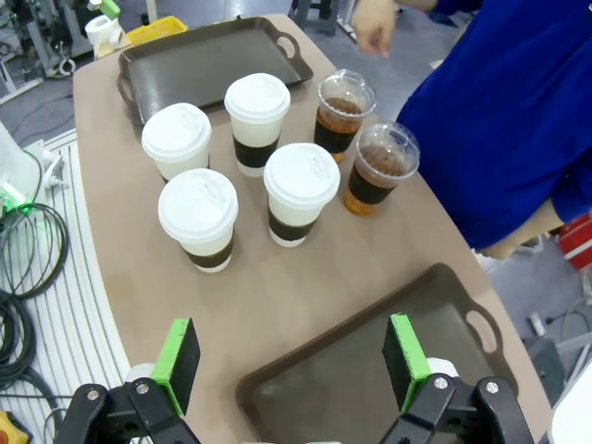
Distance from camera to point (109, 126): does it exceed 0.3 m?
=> yes
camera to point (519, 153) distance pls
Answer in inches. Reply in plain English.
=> In this image, the depth of point (519, 153) is roughly 18.3 in.
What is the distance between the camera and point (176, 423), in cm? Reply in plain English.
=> The z-distance from the camera to point (176, 423) is 7.4 cm.
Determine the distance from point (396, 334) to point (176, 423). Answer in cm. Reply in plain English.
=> A string stretched from point (396, 334) to point (176, 423) would measure 8.2 cm.
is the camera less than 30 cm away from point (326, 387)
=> no
